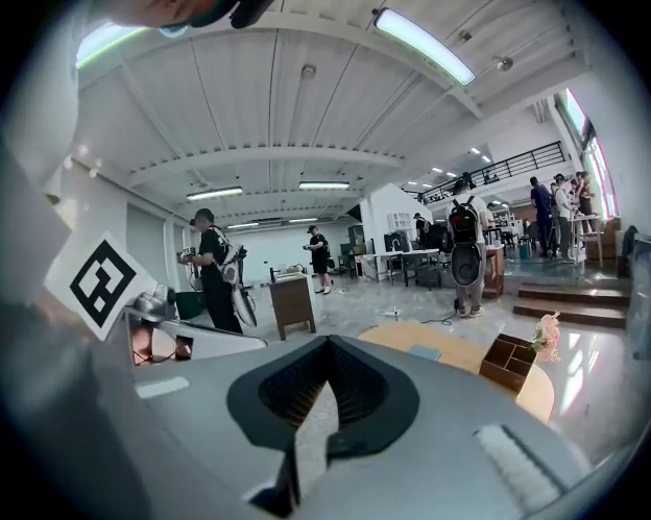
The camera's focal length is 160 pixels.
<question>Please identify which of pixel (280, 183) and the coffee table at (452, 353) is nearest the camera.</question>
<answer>coffee table at (452, 353)</answer>
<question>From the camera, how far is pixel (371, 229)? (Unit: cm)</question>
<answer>479.0</answer>
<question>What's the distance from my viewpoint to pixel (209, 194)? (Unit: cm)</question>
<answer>255.4</answer>
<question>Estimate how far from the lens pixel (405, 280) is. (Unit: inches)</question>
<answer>129.8</answer>
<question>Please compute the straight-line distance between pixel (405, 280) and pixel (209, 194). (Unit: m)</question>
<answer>4.481</answer>
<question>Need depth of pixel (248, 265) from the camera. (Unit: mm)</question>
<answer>4543</answer>
